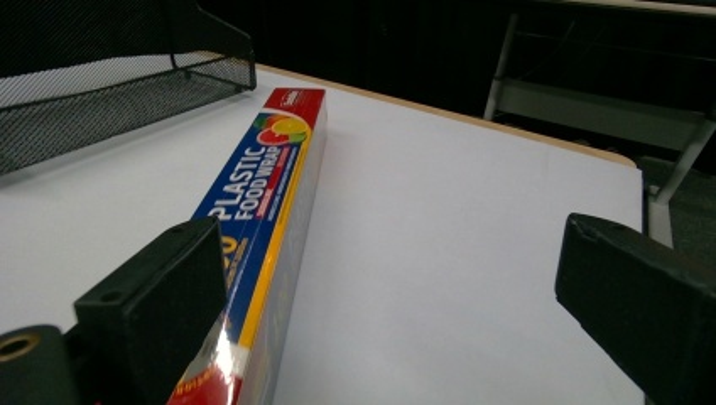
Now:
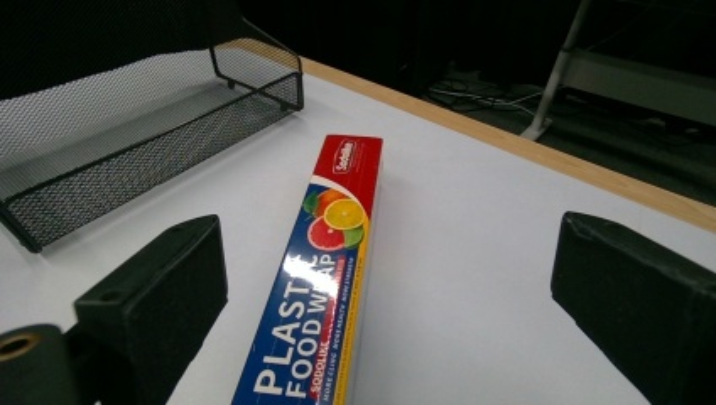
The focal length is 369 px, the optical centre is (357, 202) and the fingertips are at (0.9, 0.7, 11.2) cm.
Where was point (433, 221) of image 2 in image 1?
[374, 158]
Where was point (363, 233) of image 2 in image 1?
[306, 136]
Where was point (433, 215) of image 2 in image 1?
[374, 154]
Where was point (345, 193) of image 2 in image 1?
[290, 115]
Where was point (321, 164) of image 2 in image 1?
[270, 102]
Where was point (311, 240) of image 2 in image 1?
[260, 140]
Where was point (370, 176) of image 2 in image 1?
[313, 108]
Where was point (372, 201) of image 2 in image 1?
[314, 119]
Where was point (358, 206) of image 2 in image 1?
[302, 122]
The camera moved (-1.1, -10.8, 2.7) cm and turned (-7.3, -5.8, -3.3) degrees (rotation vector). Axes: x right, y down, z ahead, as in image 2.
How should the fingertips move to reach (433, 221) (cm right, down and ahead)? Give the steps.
Same point in image 1: (374, 158)
Lens distortion: small
With the camera's turn undone = (374, 158) rotated by (7.3, 5.8, 3.3) degrees = (417, 111)
Parallax in y = 111 - 221 = -110 px
Pixels from centre = 111 - 202 = -91 px
Depth = (focal length × move down - pixels from centre × move ahead) / parallax = (369 × (-10.8) - (-91) × 2.7) / (-110) = (-3985.2 - (-245.7)) / (-110) = -3739.5 / (-110) = 34.0 cm
Right of the camera = (x - centre x) × depth / focal length = (433 - 357) × 34.0 / 369 = 7.0 cm
Down from the camera = (y - centre y) × depth / focal length = (221 - 202) × 34.0 / 369 = 1.8 cm
Offset = (right, down, depth) - fingertips = (7.0, 1.8, 34.0) - (0.9, 0.7, 11.2) = (6.1, 1.1, 22.8) cm
Is that point where the fingertips would close? no
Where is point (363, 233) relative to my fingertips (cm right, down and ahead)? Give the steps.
Same point in image 1: (306, 136)
Lens distortion: small
With the camera's turn undone = (306, 136) rotated by (7.3, 5.8, 3.3) degrees = (348, 85)
Parallax in y = 85 - 233 = -148 px
Pixels from centre = 85 - 202 = -117 px
Depth = (focal length × move down - pixels from centre × move ahead) / parallax = (369 × (-10.8) - (-117) × 2.7) / (-148) = (-3985.2 - (-315.9)) / (-148) = -3669.3 / (-148) = 24.8 cm
Right of the camera = (x - centre x) × depth / focal length = (363 - 357) × 24.8 / 369 = 0.4 cm
Down from the camera = (y - centre y) × depth / focal length = (233 - 202) × 24.8 / 369 = 2.1 cm
Offset = (right, down, depth) - fingertips = (0.4, 2.1, 24.8) - (0.9, 0.7, 11.2) = (-0.5, 1.4, 13.6) cm
Is that point where the fingertips would close? no
